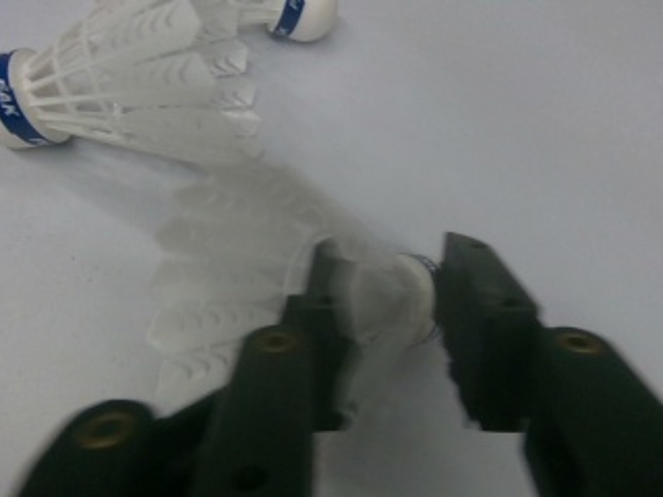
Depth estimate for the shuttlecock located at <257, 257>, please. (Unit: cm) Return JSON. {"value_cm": 13}
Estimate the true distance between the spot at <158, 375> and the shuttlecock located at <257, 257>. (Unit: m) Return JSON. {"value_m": 0.04}
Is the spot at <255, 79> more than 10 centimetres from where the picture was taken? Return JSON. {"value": true}
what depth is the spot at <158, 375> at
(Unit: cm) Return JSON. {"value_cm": 11}
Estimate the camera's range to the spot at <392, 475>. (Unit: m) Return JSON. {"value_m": 0.13}
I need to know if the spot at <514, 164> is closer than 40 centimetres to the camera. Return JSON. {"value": true}
